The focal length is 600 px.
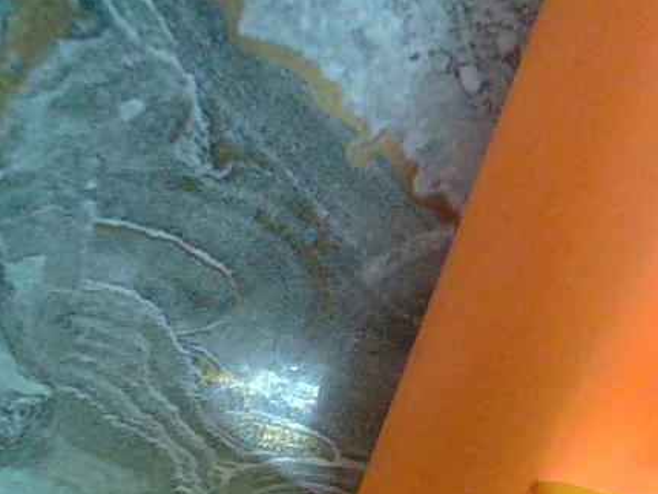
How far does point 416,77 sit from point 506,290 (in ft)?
0.087

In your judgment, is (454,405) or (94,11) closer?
(94,11)

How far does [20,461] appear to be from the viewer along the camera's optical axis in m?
0.070

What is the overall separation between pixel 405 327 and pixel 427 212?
1.6 cm

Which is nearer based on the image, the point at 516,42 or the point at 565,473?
the point at 516,42

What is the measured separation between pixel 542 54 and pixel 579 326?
0.033 meters

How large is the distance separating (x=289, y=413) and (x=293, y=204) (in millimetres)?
28

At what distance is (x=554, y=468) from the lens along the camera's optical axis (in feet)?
0.278

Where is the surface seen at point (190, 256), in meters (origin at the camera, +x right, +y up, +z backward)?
(-0.014, -0.001, -0.064)

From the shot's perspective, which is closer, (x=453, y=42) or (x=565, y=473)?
(x=453, y=42)

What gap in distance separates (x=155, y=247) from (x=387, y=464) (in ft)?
0.139

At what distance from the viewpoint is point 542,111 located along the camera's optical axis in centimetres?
6.2

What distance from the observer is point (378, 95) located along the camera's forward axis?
0.061 meters

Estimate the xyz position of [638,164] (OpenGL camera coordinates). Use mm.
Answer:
(35, 9, -66)

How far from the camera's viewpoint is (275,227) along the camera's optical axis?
2.56 inches

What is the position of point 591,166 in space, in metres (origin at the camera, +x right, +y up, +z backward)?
(0.029, 0.009, -0.064)

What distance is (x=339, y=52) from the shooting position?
0.193ft

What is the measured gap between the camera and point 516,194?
66 mm

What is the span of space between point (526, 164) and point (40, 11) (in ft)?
0.154

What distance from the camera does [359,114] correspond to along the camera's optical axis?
62 millimetres

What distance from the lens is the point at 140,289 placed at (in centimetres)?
6.4
